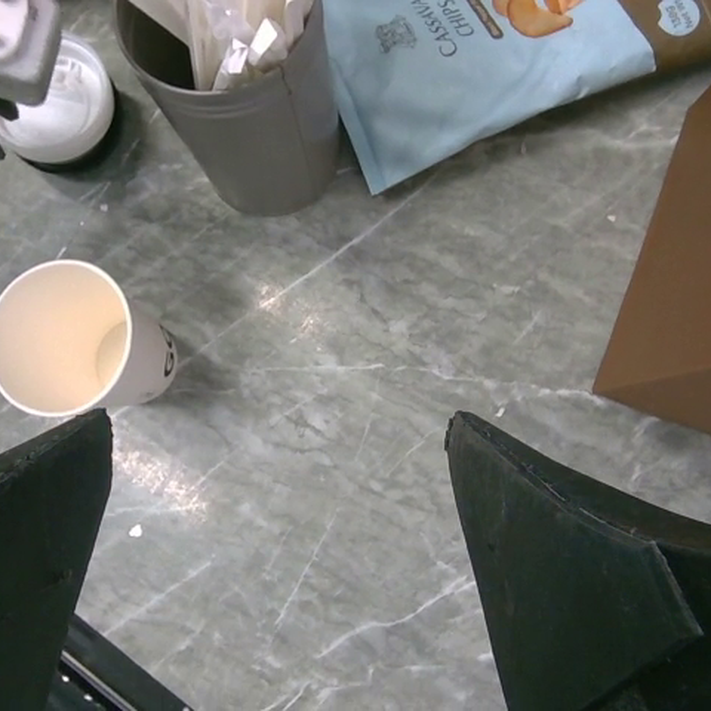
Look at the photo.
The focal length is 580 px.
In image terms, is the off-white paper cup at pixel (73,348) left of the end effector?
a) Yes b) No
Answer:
a) Yes
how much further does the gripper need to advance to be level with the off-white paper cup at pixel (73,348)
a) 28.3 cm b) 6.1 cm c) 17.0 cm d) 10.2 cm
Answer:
c) 17.0 cm
